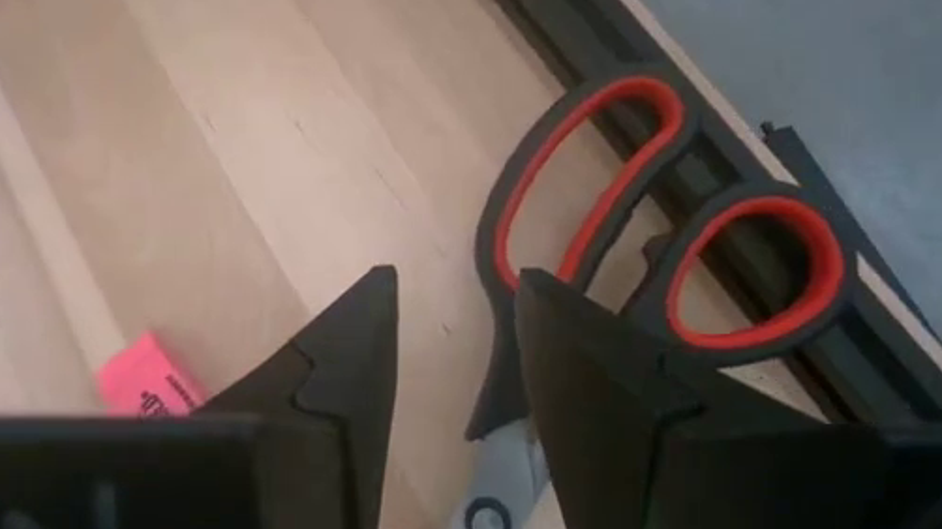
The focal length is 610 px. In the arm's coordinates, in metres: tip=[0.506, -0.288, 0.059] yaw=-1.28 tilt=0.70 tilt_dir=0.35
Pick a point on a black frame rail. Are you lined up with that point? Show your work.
Black frame rail: pixel (588, 8)
Where the gripper would land if lowered vertically: (448, 344)
Gap right in the image ≈ 0.041 m
Gap up in the image ≈ 0.088 m
Image right, in the arm's axes = (cos(yaw), sin(yaw)) = (cos(-1.28), sin(-1.28)) = (0.287, -0.958)
Image up, in the arm's axes = (-sin(yaw), cos(yaw)) = (0.958, 0.287)
Move = gap right * image right + gap up * image up = 0.041 * (0.287, -0.958) + 0.088 * (0.958, 0.287) = (0.096, -0.014) m
Target = tip + move = (0.506, -0.288) + (0.096, -0.014) = (0.602, -0.302) m
Distance to move = sqrt(0.096^2 + (-0.014)^2) = 0.097 m
Lined up (within 0.02 m)? 0.097 >= 0.02, so no
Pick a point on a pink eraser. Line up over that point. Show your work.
Pink eraser: pixel (147, 376)
Where the gripper would land if lowered vertically: (448, 344)
Gap right in the image ≈ -0.080 m
Gap up in the image ≈ -0.008 m
Image right, in the arm's axes = (cos(yaw), sin(yaw)) = (cos(-1.28), sin(-1.28)) = (0.287, -0.958)
Image up, in the arm's axes = (-sin(yaw), cos(yaw)) = (0.958, 0.287)
Move = gap right * image right + gap up * image up = -0.080 * (0.287, -0.958) + (-0.008) * (0.958, 0.287) = (-0.031, 0.074) m
Target = tip + move = (0.506, -0.288) + (-0.031, 0.074) = (0.475, -0.214) m
Distance to move = sqrt((-0.031)^2 + 0.074^2) = 0.080 m
Lined up before the move (within 0.02 m)? 0.080 >= 0.02, so no
